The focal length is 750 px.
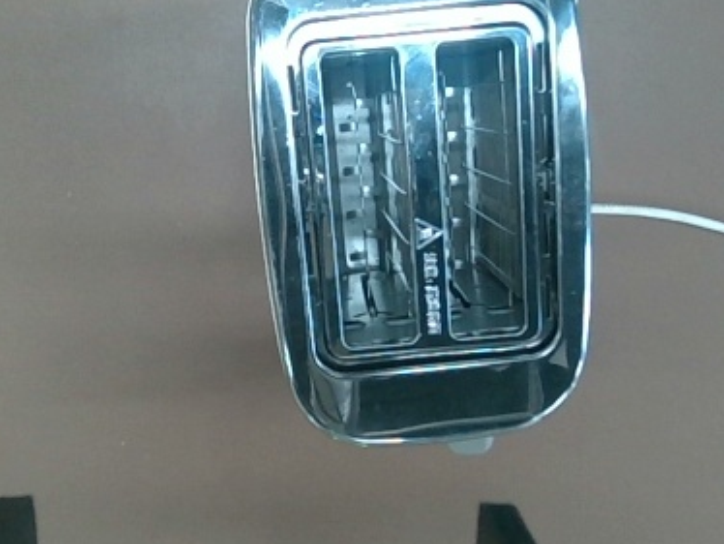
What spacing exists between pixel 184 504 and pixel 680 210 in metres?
0.428

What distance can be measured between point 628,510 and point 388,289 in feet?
1.085

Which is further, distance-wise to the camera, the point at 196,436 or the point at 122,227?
the point at 196,436

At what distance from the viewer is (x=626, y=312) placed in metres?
0.565

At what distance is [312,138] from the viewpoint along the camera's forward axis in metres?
0.343

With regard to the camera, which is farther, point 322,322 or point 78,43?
point 78,43

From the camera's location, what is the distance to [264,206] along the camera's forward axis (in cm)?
34.9

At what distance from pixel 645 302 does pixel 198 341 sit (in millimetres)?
330

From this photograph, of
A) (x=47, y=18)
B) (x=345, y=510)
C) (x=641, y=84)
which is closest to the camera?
(x=47, y=18)

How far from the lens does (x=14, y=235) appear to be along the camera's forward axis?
0.519m

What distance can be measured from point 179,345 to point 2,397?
0.139 meters

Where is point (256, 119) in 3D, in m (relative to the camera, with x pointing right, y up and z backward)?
(-0.049, 0.071, -0.344)

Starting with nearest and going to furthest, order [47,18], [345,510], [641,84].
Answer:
[47,18]
[641,84]
[345,510]

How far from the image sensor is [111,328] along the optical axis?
539 millimetres

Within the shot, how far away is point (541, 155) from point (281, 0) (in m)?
0.140

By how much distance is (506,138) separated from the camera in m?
0.373

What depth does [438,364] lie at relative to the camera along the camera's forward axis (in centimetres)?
36.9

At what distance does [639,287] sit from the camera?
56.2 centimetres

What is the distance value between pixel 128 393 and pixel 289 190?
0.281 meters

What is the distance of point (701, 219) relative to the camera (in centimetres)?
55.2

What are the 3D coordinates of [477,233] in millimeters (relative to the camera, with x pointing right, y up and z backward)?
(67, 23, -445)

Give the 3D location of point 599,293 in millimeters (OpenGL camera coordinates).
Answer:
(172, -15, -560)
